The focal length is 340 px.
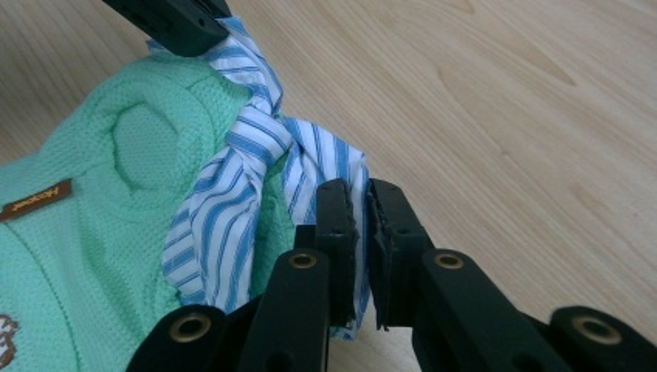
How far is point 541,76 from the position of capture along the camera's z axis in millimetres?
184

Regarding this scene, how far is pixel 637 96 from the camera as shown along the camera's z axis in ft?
0.588

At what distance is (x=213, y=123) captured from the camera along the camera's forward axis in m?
0.127

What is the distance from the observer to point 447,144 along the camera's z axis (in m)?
0.170

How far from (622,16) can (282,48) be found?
20.3 cm

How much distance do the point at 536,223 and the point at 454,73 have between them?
90 millimetres

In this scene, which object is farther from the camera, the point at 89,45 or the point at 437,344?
the point at 89,45

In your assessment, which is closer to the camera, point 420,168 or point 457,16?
point 420,168

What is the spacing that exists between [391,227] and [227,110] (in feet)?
0.268

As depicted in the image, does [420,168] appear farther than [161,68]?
Yes

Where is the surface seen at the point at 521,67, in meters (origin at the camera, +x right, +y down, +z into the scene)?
(0.109, -0.067, 0.187)

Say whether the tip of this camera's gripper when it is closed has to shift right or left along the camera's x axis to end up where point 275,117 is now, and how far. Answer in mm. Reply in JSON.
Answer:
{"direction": "left", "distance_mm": 25}

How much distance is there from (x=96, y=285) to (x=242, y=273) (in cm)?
5.6

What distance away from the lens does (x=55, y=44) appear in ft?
0.636

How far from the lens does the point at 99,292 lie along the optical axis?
106 millimetres

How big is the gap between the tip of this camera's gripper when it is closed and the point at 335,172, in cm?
2.3

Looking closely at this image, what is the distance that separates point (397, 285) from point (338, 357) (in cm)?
7.7

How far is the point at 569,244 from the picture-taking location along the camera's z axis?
0.151 metres

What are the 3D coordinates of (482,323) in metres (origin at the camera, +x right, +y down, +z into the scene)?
(0.025, 0.022, 0.055)

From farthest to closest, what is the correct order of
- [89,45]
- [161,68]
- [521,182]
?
[89,45]
[521,182]
[161,68]

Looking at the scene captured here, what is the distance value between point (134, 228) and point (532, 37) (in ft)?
0.743

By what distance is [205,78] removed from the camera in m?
0.129

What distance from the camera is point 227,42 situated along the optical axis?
0.134 m

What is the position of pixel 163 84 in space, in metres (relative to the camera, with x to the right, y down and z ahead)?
(-0.065, -0.041, 0.133)

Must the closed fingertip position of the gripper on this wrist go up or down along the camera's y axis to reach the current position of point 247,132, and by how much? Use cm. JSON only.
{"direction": "up", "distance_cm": 2.4}

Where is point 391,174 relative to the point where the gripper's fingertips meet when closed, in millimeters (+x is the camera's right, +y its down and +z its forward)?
(22, -14, 52)

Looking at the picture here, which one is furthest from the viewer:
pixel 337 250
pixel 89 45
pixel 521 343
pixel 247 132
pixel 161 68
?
pixel 89 45
